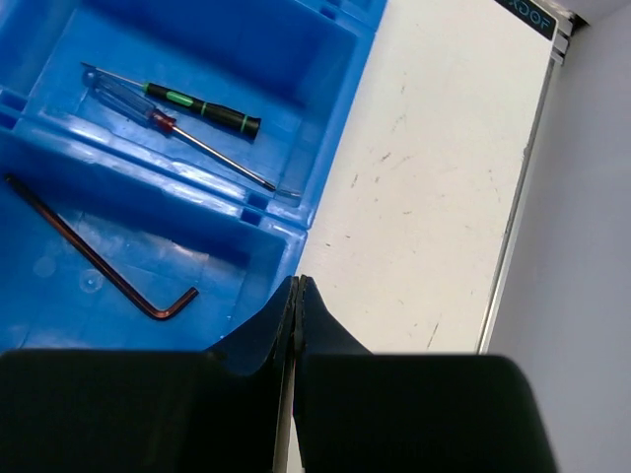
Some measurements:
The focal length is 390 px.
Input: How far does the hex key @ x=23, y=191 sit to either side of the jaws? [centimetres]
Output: left: 21.0 cm
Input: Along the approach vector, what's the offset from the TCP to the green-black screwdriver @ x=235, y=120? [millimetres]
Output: approximately 205 mm
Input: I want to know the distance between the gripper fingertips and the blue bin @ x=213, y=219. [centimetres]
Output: approximately 11.0 cm
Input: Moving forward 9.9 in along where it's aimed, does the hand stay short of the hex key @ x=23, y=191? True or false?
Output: false
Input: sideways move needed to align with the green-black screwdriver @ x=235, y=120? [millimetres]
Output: left: 64 mm
